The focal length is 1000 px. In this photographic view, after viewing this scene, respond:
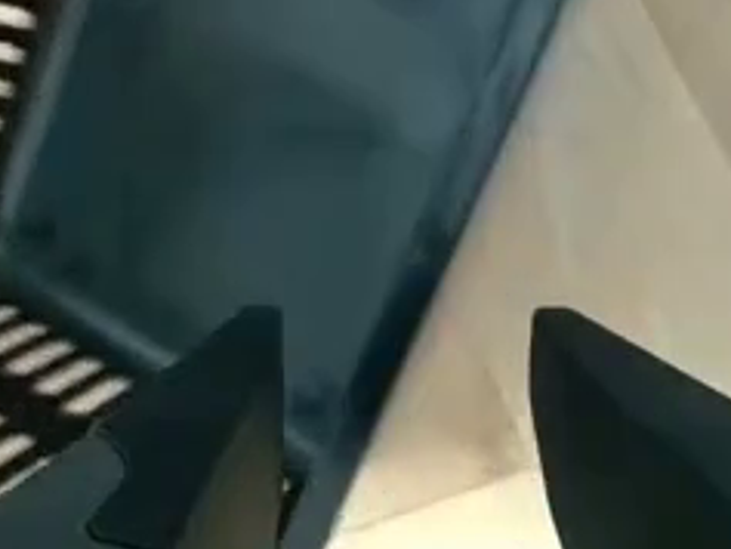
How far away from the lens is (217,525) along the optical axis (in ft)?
0.24

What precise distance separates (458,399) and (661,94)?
2.27 inches

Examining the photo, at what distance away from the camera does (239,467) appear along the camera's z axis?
8.1cm

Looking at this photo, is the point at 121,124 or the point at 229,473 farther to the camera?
the point at 121,124

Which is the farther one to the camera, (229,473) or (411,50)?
(411,50)

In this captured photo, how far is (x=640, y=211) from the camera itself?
151 mm

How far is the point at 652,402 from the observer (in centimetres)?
8.3

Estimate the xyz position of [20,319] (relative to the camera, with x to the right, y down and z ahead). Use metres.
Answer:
(-0.067, 0.008, 0.192)

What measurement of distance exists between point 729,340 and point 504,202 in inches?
1.52

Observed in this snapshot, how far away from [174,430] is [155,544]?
0.02 meters

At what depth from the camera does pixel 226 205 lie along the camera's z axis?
0.18m

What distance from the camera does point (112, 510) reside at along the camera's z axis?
6.5 centimetres

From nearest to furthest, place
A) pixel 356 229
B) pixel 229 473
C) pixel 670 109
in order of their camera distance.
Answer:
1. pixel 229 473
2. pixel 670 109
3. pixel 356 229

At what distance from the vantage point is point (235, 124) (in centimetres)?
17.5

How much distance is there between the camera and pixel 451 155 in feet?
0.52

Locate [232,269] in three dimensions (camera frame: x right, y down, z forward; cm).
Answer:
(-2.4, -0.1, 17.9)

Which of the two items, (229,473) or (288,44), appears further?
(288,44)

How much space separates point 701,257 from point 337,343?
0.06 m

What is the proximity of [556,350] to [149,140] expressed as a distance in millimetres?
108

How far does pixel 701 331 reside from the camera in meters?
0.15

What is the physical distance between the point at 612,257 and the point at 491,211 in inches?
0.78

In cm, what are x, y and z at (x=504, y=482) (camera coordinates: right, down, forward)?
(2.2, 3.3, 16.4)

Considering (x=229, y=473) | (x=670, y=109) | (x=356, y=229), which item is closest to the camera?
(x=229, y=473)
